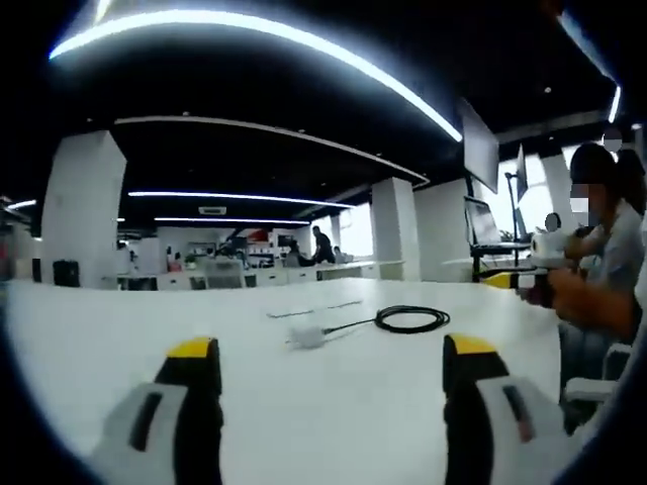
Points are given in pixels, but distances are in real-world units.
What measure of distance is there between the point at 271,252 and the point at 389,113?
15.227 ft

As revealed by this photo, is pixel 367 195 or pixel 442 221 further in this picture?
pixel 367 195

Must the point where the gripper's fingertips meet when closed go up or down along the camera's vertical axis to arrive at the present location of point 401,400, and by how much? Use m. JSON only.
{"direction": "down", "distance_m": 0.109}

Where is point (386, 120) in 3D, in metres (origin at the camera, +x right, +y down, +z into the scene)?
(0.873, -1.820, 2.744)

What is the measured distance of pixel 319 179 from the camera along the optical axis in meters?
4.618

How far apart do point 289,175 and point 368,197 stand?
7.956 feet

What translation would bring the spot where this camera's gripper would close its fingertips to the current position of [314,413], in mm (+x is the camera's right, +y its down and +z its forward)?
(-10, 112, 29)

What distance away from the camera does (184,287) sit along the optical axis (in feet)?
6.176

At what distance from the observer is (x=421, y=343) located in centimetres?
29.6

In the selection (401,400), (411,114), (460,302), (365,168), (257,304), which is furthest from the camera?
(365,168)

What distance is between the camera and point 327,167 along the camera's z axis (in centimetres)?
408.8

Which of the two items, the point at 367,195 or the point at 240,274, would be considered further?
the point at 367,195

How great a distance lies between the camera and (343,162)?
3.954 meters

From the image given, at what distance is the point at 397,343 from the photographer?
31.3 cm

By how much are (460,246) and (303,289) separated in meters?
4.742

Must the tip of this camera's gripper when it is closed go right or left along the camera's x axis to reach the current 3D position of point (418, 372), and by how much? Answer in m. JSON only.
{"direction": "right", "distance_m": 0.113}

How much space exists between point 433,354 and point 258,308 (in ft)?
1.689

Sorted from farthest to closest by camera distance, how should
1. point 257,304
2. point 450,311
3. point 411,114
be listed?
point 411,114 > point 257,304 > point 450,311

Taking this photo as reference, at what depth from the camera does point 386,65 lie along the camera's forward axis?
1.591 meters

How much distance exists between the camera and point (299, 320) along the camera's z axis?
1.588 feet

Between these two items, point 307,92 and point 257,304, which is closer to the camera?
point 257,304

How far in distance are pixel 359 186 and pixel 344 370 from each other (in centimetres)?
523.9

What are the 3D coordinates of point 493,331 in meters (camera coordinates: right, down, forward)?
(0.286, 0.155, 0.261)

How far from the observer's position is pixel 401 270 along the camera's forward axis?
4277mm

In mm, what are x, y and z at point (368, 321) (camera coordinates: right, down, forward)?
(88, 175, 442)

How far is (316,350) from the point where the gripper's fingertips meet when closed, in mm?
227

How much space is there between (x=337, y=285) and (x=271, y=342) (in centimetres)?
74.3
